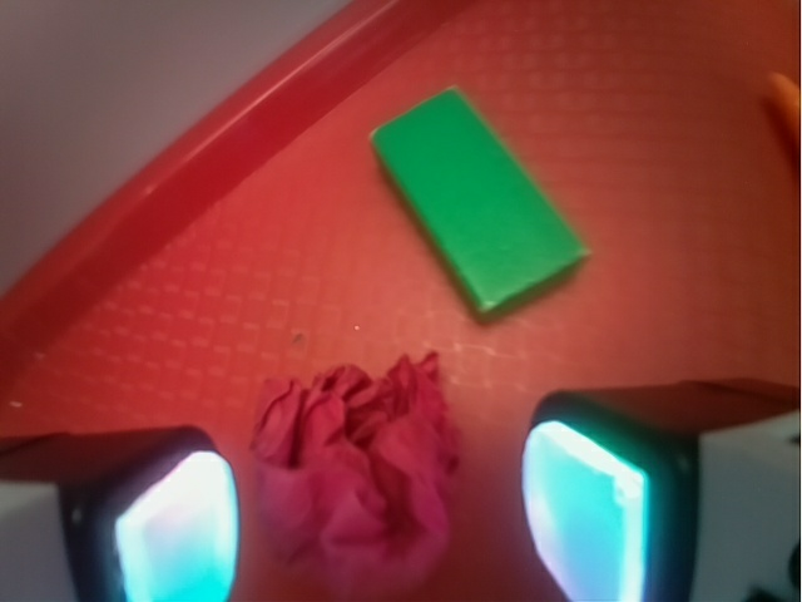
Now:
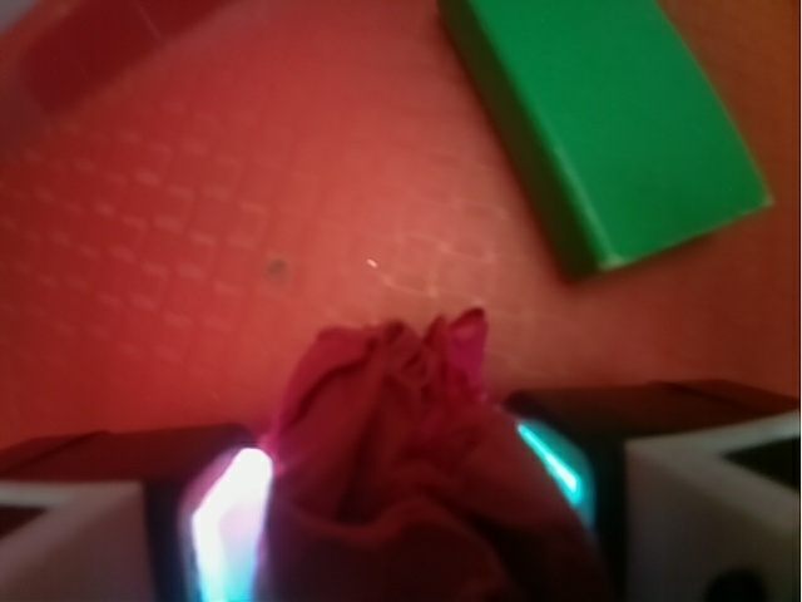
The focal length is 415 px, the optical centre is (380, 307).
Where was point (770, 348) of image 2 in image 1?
[637, 345]
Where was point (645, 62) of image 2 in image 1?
[496, 183]
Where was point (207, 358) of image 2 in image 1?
[259, 401]
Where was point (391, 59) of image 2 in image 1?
[354, 198]
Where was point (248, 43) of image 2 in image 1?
[266, 200]
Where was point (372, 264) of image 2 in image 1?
[357, 328]
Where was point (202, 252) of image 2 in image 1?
[251, 334]
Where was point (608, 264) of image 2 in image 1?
[484, 307]
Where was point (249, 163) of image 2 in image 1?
[275, 275]
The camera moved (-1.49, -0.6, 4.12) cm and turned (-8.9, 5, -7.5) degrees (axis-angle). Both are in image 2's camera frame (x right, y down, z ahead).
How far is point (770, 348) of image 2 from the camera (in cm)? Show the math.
Same point in image 1: (637, 345)
Lens distortion: too large to triangulate
Depth ≈ 6.9 cm
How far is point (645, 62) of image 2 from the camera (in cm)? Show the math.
Same point in image 1: (496, 183)
Lens distortion: too large to triangulate
Depth ≈ 5.8 cm
